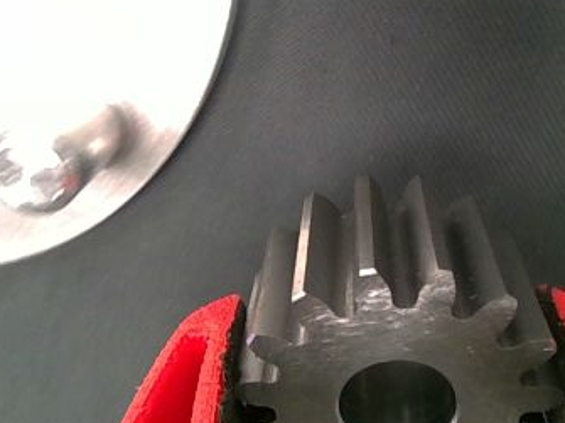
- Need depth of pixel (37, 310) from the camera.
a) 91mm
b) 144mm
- b)
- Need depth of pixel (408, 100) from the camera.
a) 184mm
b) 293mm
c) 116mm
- c)
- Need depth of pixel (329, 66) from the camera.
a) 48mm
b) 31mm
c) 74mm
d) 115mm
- d)
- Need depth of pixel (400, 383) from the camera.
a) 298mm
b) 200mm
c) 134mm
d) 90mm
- d)
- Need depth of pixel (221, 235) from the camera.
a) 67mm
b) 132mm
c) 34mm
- b)
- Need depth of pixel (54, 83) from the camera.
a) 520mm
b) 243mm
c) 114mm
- c)
